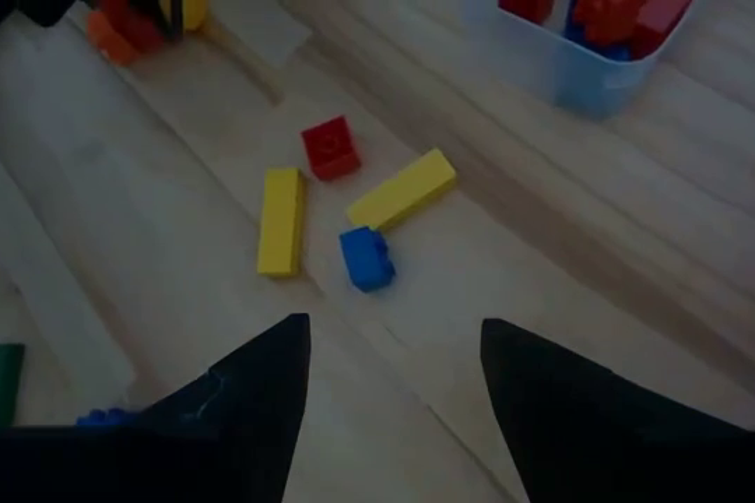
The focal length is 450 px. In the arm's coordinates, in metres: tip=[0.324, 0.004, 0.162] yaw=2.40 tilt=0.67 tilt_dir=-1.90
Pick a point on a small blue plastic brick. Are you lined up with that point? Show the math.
Small blue plastic brick: at (371, 271)
Going straight down, the gripper lands at: (464, 353)
Gap right in the image ≈ -0.048 m
Gap up in the image ≈ 0.045 m
Image right, in the arm's axes = (cos(yaw), sin(yaw)) = (cos(2.40), sin(2.40)) = (-0.737, 0.675)
Image up, in the arm's axes = (-sin(yaw), cos(yaw)) = (-0.675, -0.737)
Move = gap right × image right + gap up × image up = -0.048 × (-0.737, 0.675) + 0.045 × (-0.675, -0.737) = (0.005, -0.066) m
Target = tip + move = (0.324, 0.004) + (0.005, -0.066) = (0.329, -0.062) m
Length of the move = √(0.005² + (-0.066)²) = 0.066 m
Lined up (within 0.02 m)? 0.066 ≥ 0.02, so no
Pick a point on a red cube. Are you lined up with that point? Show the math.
Red cube: at (333, 155)
Going straight down, the gripper lands at: (464, 353)
Gap right in the image ≈ -0.077 m
Gap up in the image ≈ 0.129 m
Image right, in the arm's axes = (cos(yaw), sin(yaw)) = (cos(2.40), sin(2.40)) = (-0.737, 0.675)
Image up, in the arm's axes = (-sin(yaw), cos(yaw)) = (-0.675, -0.737)
Move = gap right × image right + gap up × image up = -0.077 × (-0.737, 0.675) + 0.129 × (-0.675, -0.737) = (-0.030, -0.147) m
Target = tip + move = (0.324, 0.004) + (-0.030, -0.147) = (0.294, -0.143) m
Length of the move = √((-0.030)² + (-0.147)²) = 0.150 m
Lined up (within 0.02 m)? 0.150 ≥ 0.02, so no
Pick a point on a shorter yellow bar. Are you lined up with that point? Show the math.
Shorter yellow bar: at (427, 179)
Going straight down, the gripper lands at: (464, 353)
Gap right in the image ≈ -0.017 m
Gap up in the image ≈ 0.108 m
Image right, in the arm's axes = (cos(yaw), sin(yaw)) = (cos(2.40), sin(2.40)) = (-0.737, 0.675)
Image up, in the arm's axes = (-sin(yaw), cos(yaw)) = (-0.675, -0.737)
Move = gap right × image right + gap up × image up = -0.017 × (-0.737, 0.675) + 0.108 × (-0.675, -0.737) = (-0.060, -0.091) m
Target = tip + move = (0.324, 0.004) + (-0.060, -0.091) = (0.264, -0.087) m
Length of the move = √((-0.060)² + (-0.091)²) = 0.109 m
Lined up (within 0.02 m)? 0.109 ≥ 0.02, so no
